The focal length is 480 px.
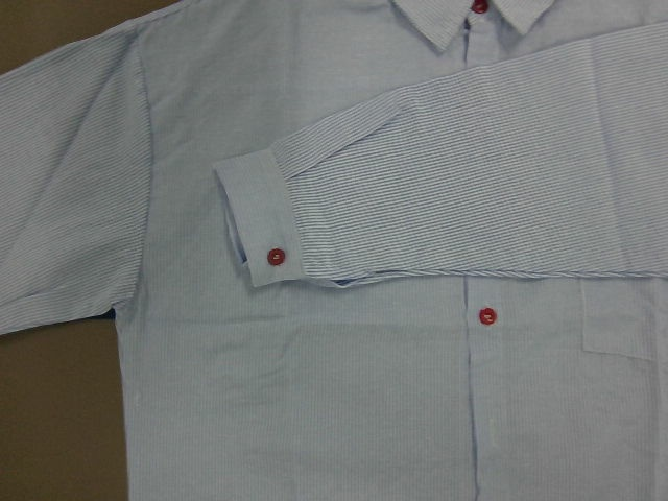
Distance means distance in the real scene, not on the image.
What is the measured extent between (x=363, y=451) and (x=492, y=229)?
19.3 centimetres

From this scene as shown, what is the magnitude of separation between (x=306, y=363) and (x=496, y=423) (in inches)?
5.82

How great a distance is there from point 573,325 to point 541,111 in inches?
6.43

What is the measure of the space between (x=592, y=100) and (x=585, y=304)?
154 millimetres

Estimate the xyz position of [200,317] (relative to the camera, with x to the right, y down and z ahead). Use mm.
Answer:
(-103, 53, 370)

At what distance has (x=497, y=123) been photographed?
36.8 centimetres

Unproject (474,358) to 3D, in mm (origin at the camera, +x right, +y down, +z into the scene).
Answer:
(104, 82, 361)

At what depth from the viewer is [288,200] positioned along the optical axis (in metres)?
0.37

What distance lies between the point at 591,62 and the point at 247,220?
0.29m

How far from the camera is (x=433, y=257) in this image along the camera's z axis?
1.193ft

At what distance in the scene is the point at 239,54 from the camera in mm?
379

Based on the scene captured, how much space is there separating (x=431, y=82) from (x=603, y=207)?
0.526 ft

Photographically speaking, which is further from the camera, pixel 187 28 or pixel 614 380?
pixel 187 28

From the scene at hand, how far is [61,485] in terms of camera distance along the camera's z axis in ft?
1.20

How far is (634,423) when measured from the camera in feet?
1.16

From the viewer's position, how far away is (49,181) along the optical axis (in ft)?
1.25

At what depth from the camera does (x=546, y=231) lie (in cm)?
36.3

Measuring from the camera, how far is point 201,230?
1.225ft

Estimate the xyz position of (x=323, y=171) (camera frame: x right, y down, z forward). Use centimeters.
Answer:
(-1.0, -6.0, 37.4)

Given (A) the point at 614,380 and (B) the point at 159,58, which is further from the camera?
(B) the point at 159,58
